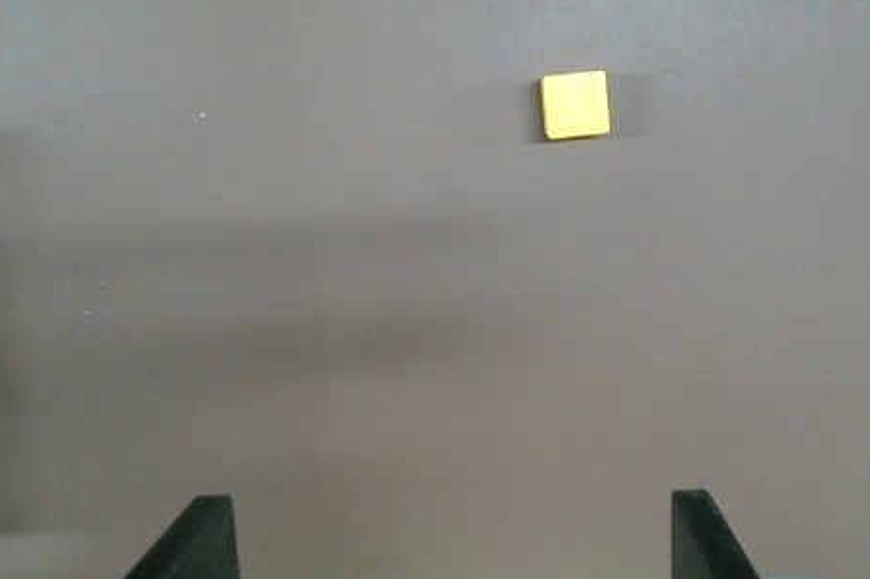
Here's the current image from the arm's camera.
- width of the block seen at [572, 98] in scene: 51 mm
